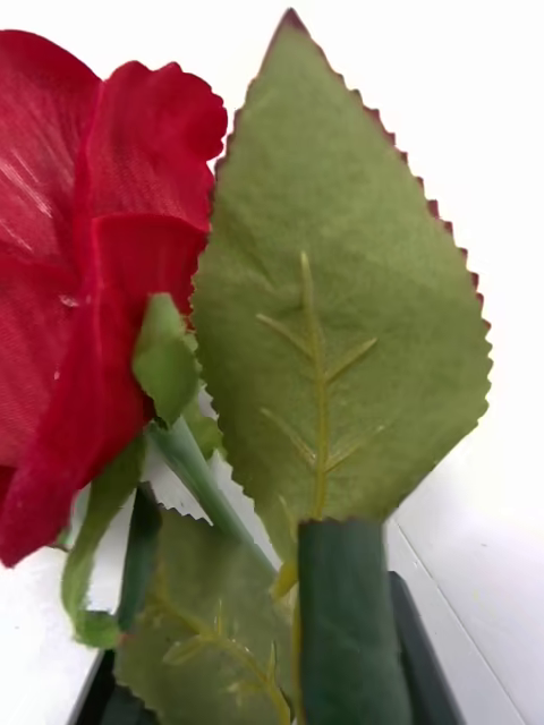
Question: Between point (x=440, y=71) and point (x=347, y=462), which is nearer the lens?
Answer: point (x=347, y=462)

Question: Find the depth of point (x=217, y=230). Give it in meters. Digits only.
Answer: 0.072

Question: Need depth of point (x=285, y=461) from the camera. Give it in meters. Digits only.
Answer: 0.080

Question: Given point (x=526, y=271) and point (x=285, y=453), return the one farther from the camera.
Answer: point (x=526, y=271)

